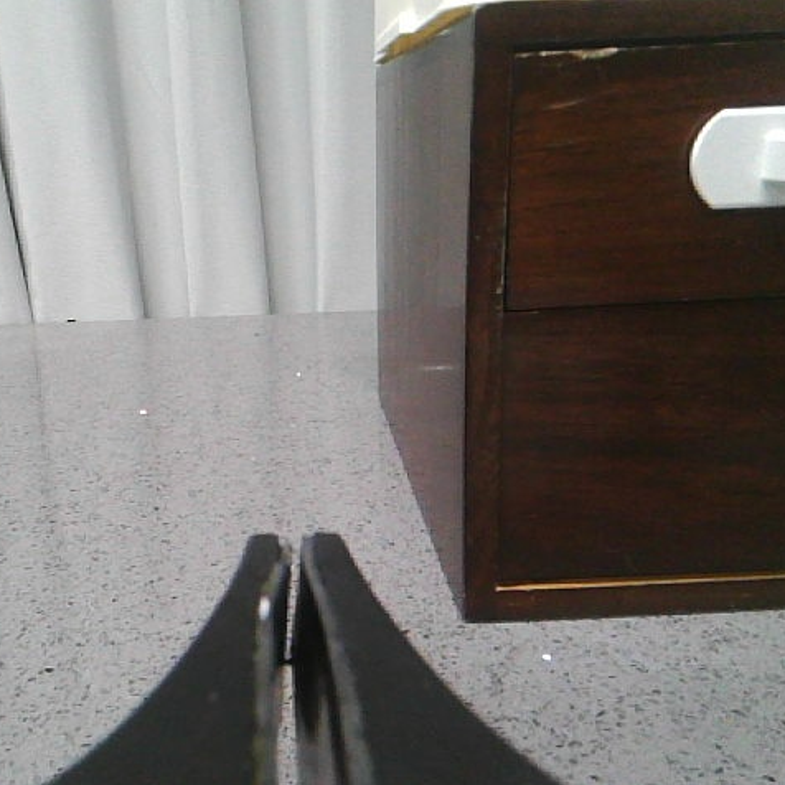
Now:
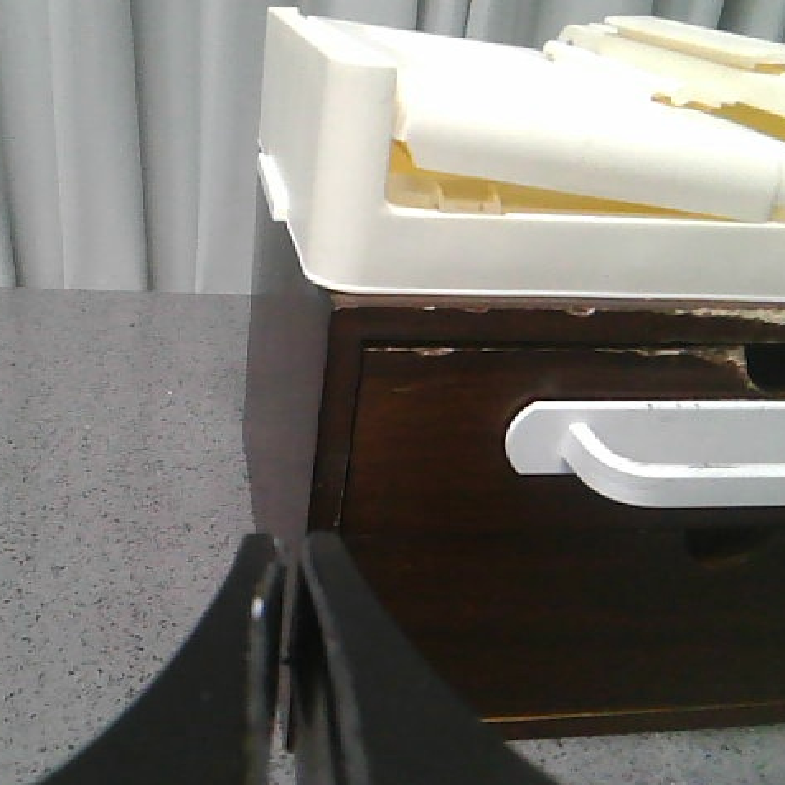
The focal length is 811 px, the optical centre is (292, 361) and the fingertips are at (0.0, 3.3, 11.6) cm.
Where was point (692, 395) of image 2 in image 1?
out of view
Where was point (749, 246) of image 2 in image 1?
out of view
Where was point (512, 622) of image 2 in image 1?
[726, 433]
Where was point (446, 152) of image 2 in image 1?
out of view
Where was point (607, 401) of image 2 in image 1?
out of view
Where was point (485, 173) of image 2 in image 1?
out of view
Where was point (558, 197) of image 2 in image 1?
out of view
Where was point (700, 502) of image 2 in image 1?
out of view
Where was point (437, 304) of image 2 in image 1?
out of view
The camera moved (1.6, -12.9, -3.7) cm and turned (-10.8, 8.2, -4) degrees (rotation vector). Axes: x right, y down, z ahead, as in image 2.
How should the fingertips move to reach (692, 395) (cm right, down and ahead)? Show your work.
Same point in image 1: out of view, so can't triangulate
Depth ≈ 29.3 cm
Right of the camera ≈ 14.3 cm
Down from the camera ≈ 1.2 cm
Offset = (right, down, depth) - fingertips = (14.3, 1.2, 29.3) - (0.0, 3.3, 11.6) = (14.3, -2.1, 17.7) cm
If I closed now, would that point be between the fingertips? no
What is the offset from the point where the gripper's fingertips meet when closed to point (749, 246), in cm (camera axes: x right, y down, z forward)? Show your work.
Same point in image 1: out of view, so can't triangulate
Depth ≈ 27.7 cm
Right of the camera ≈ 15.4 cm
Down from the camera ≈ -3.9 cm
Offset = (right, down, depth) - fingertips = (15.4, -3.9, 27.7) - (0.0, 3.3, 11.6) = (15.4, -7.2, 16.1) cm
If I closed now, would that point be between the fingertips? no
